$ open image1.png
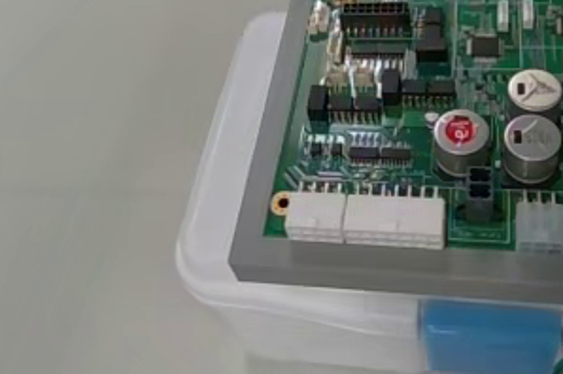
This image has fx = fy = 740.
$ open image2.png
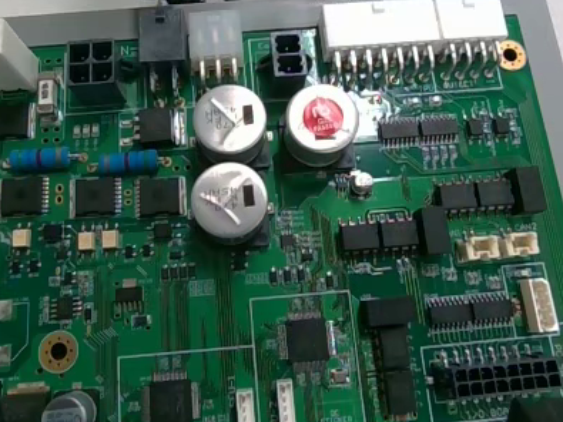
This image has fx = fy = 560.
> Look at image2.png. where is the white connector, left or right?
right
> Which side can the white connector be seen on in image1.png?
right
